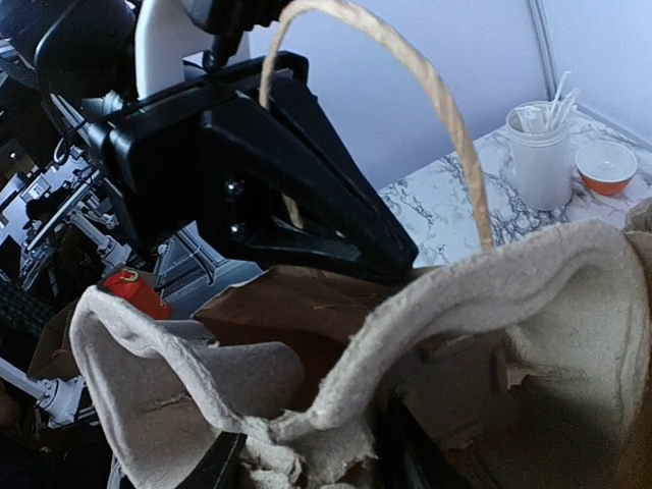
How far away does the spot at x=18, y=293 sit from the point where this was shot?
[A] 1.284 metres
[B] 2.301 metres
[C] 7.394 metres
[D] 4.125 metres
B
What is the distance between the camera and the spot at x=191, y=258?
[A] 1.029 metres
[B] 0.488 metres
[C] 0.231 metres
A
Report the depth value at the spot at x=69, y=46.
[A] 0.069 metres
[B] 0.111 metres
B
Please compute the straight-line distance between the spot at x=191, y=258 and the spot at x=404, y=145.
[A] 1.448 metres
[B] 0.696 metres
B
In this picture, how far from the camera is the spot at x=100, y=249?
[A] 1.255 metres
[B] 2.356 metres
A
Checking: how far is the spot at x=588, y=191 from my camera right now?
[A] 0.486 metres
[B] 0.230 metres
[C] 1.028 metres
[D] 2.172 metres
A
Depth of the spot at x=404, y=145 from the viewer?
[A] 0.780 metres
[B] 1.517 metres
A
